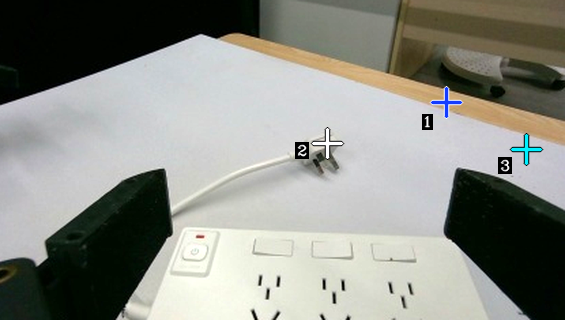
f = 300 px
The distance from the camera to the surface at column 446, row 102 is forty-four centimetres.
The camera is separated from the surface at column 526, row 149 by thirty-three centimetres.
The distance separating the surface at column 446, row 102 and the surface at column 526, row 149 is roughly thirteen centimetres.
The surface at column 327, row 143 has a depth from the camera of thirty centimetres.
